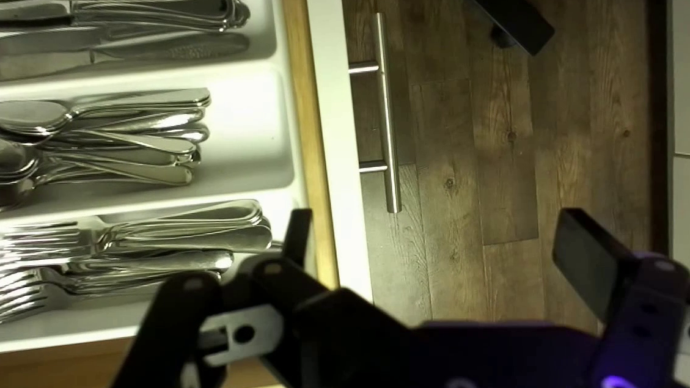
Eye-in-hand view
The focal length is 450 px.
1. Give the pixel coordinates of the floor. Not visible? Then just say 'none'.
(454, 167)
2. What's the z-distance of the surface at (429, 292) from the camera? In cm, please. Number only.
117.6
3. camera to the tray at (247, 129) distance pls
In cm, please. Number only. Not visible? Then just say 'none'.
36.9
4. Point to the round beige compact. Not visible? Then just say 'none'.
none
